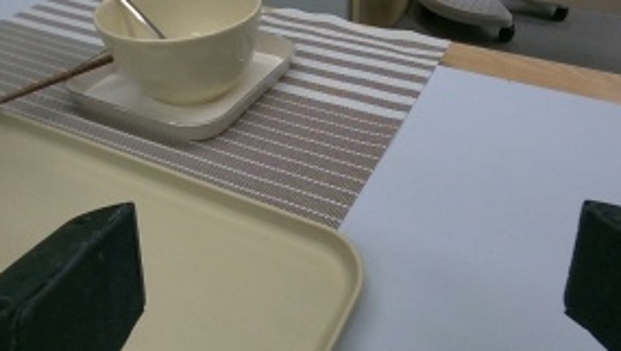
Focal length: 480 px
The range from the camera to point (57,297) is 6.4 cm.
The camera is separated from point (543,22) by 190.5 cm.
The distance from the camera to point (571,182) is 30.2 cm.
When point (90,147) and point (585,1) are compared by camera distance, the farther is point (585,1).
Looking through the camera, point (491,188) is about 29.9 cm away.
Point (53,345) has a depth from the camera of 6.3 cm.
